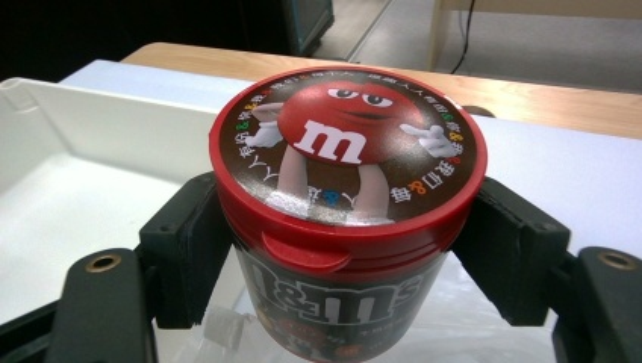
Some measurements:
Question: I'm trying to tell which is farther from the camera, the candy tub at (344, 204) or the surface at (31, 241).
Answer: The surface at (31, 241)

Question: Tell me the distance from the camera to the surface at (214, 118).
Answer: Around 9.2 inches

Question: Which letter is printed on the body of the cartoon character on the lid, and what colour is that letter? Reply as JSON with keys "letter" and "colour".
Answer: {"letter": "m", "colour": "white"}

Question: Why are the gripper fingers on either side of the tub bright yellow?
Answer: The gripper fingers are actually black, not bright yellow.

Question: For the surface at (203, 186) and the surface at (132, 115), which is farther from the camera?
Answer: The surface at (132, 115)

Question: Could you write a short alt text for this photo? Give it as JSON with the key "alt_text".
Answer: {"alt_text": "A candy tub with a cartoon character on its lid, held between two black gripper fingers beside an open white container."}

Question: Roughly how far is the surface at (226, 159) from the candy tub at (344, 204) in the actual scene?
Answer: Around 1.1 inches

